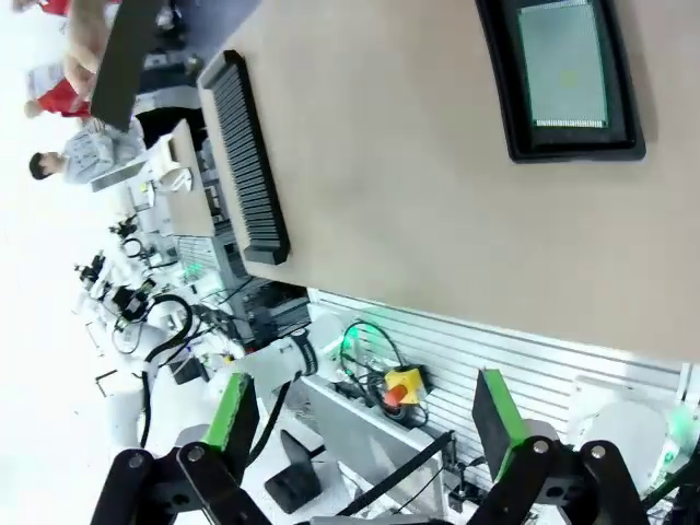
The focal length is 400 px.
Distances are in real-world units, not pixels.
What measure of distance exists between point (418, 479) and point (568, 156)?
0.920 m

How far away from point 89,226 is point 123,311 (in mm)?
3549

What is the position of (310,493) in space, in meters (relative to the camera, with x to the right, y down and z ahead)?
(-0.325, 1.784, 2.794)

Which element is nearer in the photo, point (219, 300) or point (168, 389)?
point (219, 300)

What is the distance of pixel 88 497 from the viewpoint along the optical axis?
8.861 feet

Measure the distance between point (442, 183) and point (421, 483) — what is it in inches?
32.30

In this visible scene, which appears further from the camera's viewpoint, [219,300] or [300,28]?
[219,300]

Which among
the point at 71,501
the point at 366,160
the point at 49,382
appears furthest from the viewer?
the point at 49,382

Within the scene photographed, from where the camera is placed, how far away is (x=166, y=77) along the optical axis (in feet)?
9.299

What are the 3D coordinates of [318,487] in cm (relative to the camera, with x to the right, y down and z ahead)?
(-26.0, 176.3, 286.9)

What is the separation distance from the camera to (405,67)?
44.5 cm

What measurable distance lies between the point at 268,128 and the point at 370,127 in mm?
308

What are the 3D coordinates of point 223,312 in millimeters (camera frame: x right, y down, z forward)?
(-684, 227, 2043)

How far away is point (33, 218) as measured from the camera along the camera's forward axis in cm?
318.1

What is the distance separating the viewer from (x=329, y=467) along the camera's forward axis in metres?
3.073

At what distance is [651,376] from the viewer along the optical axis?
0.427 metres

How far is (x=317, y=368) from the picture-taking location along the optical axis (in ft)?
3.411

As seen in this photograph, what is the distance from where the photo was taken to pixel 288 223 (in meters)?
0.828

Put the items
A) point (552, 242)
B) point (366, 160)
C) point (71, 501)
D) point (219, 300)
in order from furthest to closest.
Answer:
point (71, 501) > point (219, 300) > point (366, 160) > point (552, 242)

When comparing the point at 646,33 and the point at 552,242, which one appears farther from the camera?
the point at 552,242

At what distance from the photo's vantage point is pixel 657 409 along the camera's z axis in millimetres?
413

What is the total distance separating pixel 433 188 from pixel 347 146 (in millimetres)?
175

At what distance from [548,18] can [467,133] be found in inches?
6.52
